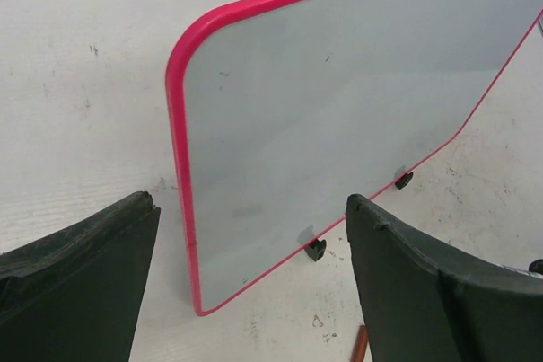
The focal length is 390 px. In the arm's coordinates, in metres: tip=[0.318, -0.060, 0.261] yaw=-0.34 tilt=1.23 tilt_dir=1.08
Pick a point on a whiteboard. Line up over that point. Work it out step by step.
Whiteboard: pixel (350, 107)
Spot straight below the gripper: (195, 227)
Offset right in the image ≈ 0.090 m
Offset up in the image ≈ 0.079 m
Image right, in the arm's axes = (cos(yaw), sin(yaw)) = (cos(-0.34), sin(-0.34)) = (0.943, -0.333)
Image up, in the arm's axes = (-sin(yaw), cos(yaw)) = (0.333, 0.943)
Move = offset right × image right + offset up × image up = 0.090 × (0.943, -0.333) + 0.079 × (0.333, 0.943) = (0.111, 0.045) m
New position = tip + move = (0.318, -0.060) + (0.111, 0.045) = (0.429, -0.015) m
Distance to move = √(0.111² + 0.045²) = 0.120 m
Already lined up (within 0.02 m)? 0.120 ≥ 0.02, so no
